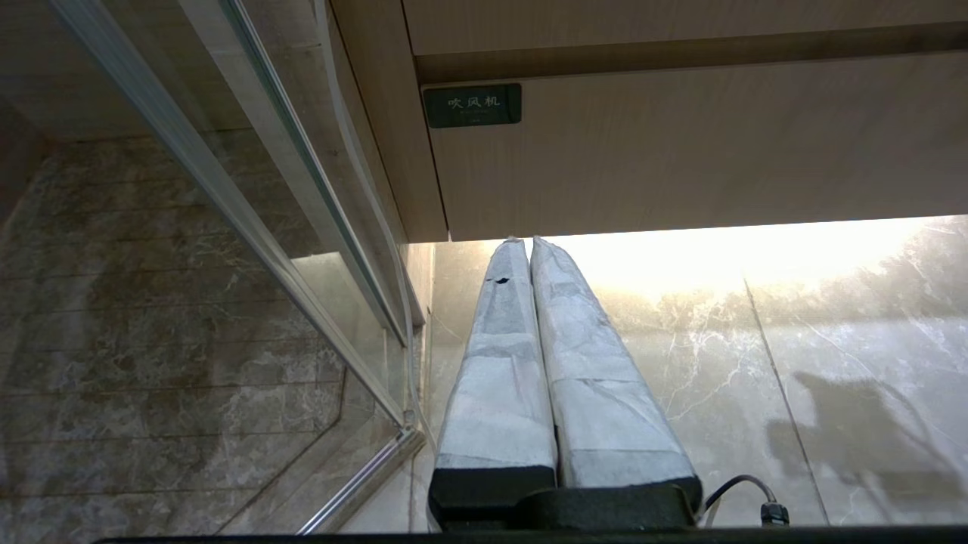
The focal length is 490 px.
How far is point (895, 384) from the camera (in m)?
0.772
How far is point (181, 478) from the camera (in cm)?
70.2
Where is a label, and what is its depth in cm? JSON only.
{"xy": [462, 106], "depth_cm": 50.2}
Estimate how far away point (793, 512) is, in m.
0.660
